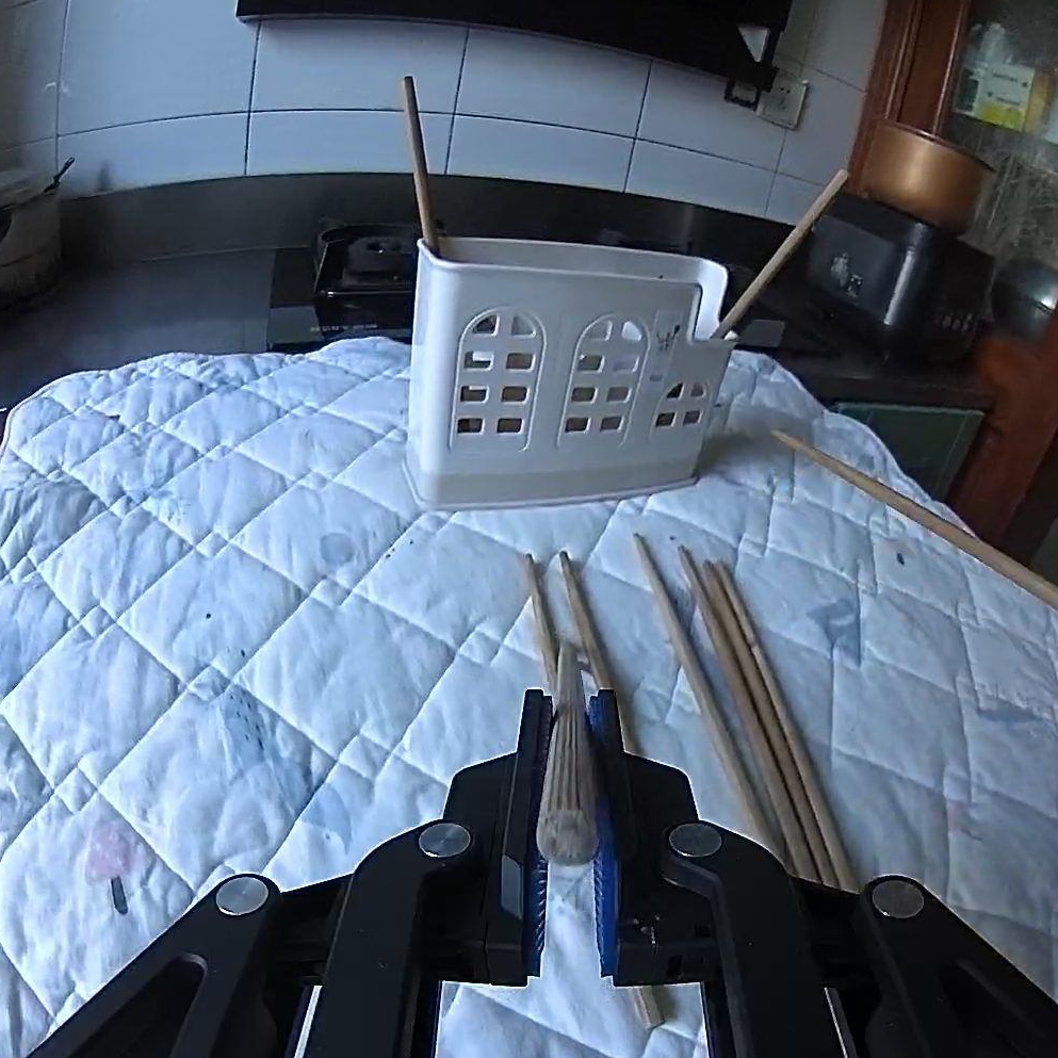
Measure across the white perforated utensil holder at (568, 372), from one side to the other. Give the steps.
Physical size ~ 15.6 cm
Edges: (565, 501), (577, 245)
Size in pixels = sqrt((577 - 565)**2 + (501 - 245)**2) = 256 px
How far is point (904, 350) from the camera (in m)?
0.94
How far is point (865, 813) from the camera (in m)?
0.25
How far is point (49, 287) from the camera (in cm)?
65.8
